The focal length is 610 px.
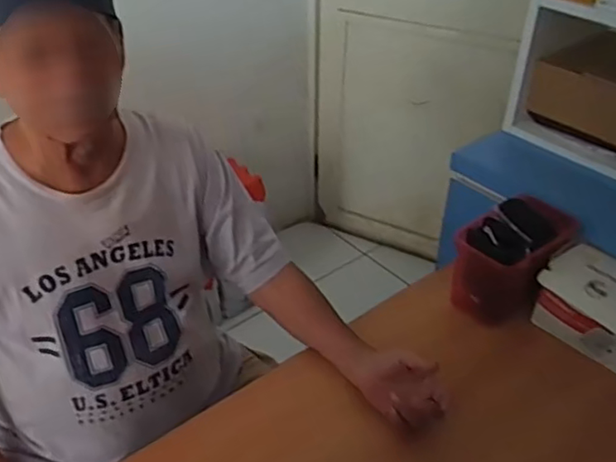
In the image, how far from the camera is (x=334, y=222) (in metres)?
2.301

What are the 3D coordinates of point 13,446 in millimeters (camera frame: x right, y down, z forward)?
(-468, 343, 964)

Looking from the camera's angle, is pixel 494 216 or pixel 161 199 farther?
pixel 494 216

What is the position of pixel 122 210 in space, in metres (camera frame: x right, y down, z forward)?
(-0.260, -0.028, 0.850)

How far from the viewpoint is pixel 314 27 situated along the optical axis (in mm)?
1974

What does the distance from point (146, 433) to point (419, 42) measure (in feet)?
4.352

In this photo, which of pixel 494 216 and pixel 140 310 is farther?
pixel 494 216

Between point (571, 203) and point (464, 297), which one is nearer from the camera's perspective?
point (464, 297)

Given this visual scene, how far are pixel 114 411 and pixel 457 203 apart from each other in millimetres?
720

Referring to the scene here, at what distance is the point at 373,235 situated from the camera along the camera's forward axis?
7.279 ft

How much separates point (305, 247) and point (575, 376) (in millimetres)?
1517

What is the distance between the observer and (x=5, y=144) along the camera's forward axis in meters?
0.800

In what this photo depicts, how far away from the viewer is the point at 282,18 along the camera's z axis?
2.042 metres

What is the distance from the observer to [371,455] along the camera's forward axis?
815mm

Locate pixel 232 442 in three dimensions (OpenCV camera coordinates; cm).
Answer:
(-10.8, 30.2, 86.8)

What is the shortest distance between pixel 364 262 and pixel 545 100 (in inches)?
46.52

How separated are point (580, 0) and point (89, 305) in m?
0.940

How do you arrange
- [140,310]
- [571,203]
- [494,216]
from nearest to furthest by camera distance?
[140,310] → [494,216] → [571,203]

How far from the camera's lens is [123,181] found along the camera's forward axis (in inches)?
33.69

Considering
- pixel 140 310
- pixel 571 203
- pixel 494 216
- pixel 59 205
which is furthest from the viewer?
pixel 571 203

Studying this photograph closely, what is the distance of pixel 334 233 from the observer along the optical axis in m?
2.342

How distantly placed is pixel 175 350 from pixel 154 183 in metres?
0.257

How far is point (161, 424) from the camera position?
0.939m
